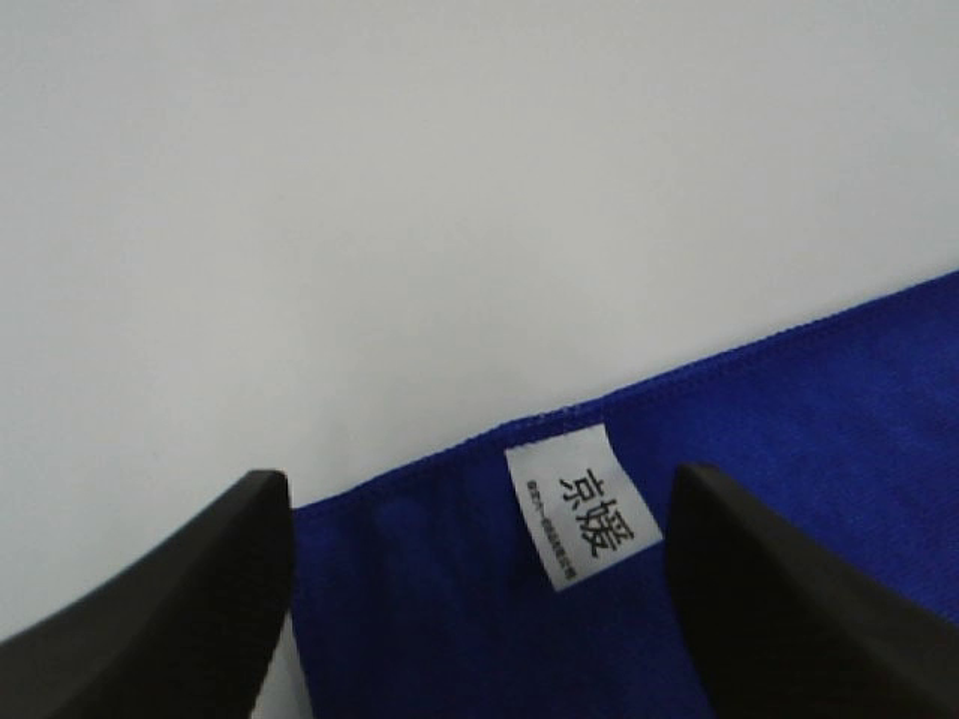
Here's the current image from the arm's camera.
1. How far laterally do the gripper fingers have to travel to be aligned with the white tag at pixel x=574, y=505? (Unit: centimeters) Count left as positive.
-2.4
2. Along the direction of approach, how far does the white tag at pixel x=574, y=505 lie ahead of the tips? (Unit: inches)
1.8
